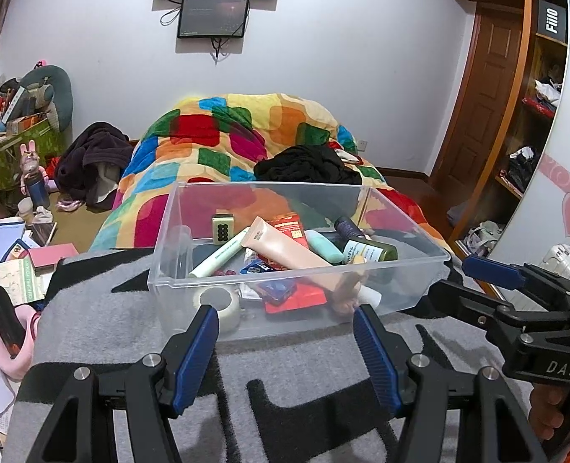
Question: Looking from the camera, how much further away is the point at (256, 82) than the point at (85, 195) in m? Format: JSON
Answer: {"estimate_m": 0.782}

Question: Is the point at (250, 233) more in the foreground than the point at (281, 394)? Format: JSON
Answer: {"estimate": false}

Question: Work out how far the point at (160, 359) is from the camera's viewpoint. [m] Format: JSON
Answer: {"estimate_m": 0.069}

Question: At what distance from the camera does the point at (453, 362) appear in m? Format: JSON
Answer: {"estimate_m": 0.188}

